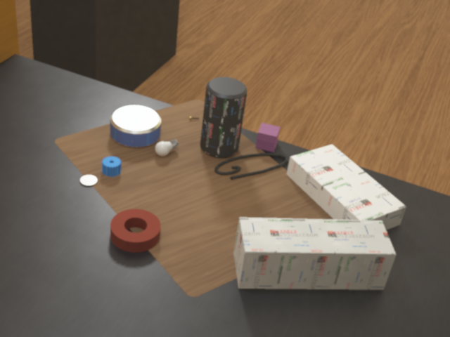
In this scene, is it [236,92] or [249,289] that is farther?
[236,92]

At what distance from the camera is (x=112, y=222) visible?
3.099 feet

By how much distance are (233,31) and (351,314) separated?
2.687 meters

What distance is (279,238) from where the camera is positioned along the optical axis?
884 millimetres

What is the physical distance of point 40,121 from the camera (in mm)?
1157

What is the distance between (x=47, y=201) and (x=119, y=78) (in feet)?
5.735

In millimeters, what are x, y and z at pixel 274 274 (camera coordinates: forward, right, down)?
(887, 65, 140)

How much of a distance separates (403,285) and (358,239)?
0.104 m

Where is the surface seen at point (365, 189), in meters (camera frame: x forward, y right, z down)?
(1.041, 0.217, 0.033)

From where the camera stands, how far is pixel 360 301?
0.903m

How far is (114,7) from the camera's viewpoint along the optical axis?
8.061 ft

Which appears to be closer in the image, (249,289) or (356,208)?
(249,289)

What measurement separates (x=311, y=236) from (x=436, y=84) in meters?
2.521

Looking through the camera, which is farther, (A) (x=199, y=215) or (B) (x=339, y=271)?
(A) (x=199, y=215)

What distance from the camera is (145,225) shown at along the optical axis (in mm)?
957

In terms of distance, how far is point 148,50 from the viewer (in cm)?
284.8

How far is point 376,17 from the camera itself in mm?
3766

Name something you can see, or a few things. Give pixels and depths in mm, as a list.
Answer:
- can (223, 116): 1076 mm
- gear (111, 166): 1047 mm
